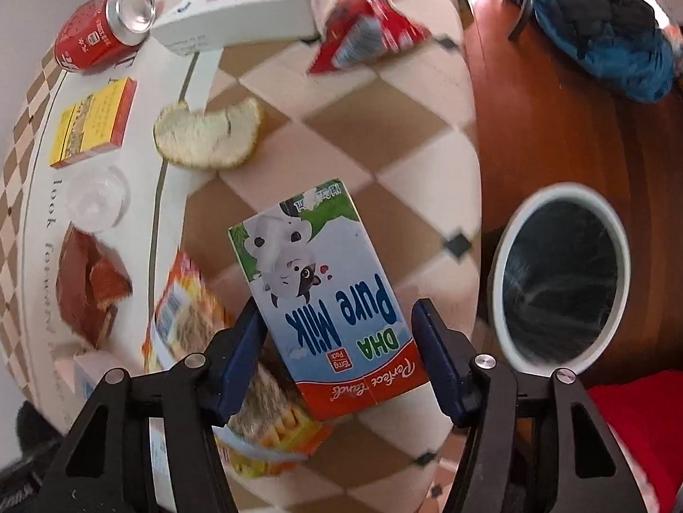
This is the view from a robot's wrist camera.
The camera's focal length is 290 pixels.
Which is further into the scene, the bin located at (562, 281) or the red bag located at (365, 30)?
bin

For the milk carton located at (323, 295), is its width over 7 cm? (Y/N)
N.

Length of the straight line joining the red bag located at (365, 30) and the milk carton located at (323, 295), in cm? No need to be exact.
12

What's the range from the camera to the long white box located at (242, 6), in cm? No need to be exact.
12

